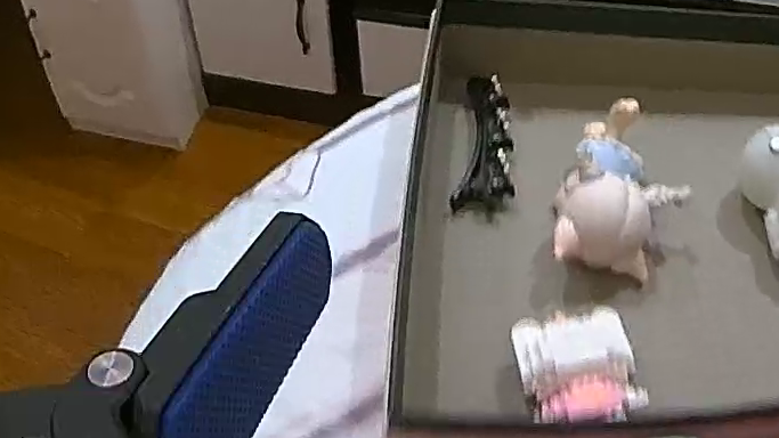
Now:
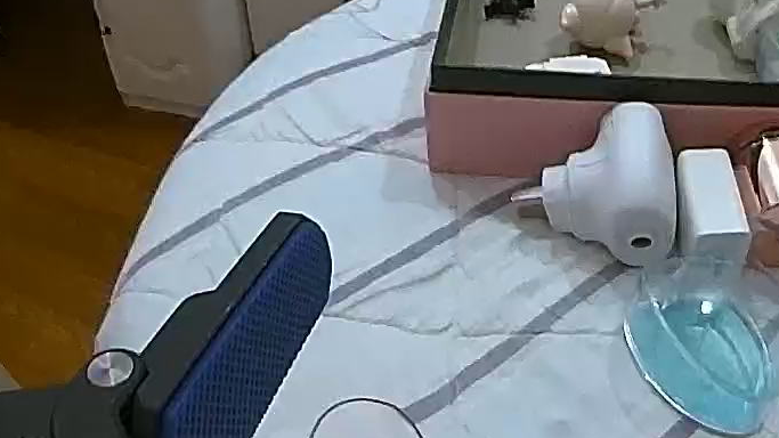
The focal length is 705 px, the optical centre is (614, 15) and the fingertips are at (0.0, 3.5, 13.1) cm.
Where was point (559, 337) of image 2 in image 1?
out of view
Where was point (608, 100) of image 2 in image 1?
out of view
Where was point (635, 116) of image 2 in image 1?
out of view
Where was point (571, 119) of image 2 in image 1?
out of view
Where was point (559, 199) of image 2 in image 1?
out of view
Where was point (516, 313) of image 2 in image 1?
out of view
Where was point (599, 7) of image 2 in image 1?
[606, 228]
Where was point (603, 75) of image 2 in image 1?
[628, 415]
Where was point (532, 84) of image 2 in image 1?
[531, 431]
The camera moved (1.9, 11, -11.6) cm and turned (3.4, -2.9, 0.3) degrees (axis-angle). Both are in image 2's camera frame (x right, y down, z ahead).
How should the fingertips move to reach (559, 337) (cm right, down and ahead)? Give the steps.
In image 1: out of view, so can't triangulate
Depth: about 24.7 cm
Right of the camera: about -2.1 cm
Down from the camera: about 12.2 cm
Offset = (right, down, depth) - fingertips = (-2.1, 12.2, 24.7) - (0.0, 3.5, 13.1) = (-2.1, 8.7, 11.6) cm
Would closing now pinch that exact spot? no
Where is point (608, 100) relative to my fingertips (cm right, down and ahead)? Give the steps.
In image 1: out of view, so can't triangulate
Depth: about 30.6 cm
Right of the camera = (x - centre x) * depth / focal length = (608 - 614) * 30.6 / 705 = -0.3 cm
Down from the camera = (y - centre y) * depth / focal length = (100 - 15) * 30.6 / 705 = 3.7 cm
Offset = (right, down, depth) - fingertips = (-0.3, 3.7, 30.6) - (0.0, 3.5, 13.1) = (-0.3, 0.2, 17.5) cm
Would closing now pinch that exact spot? no
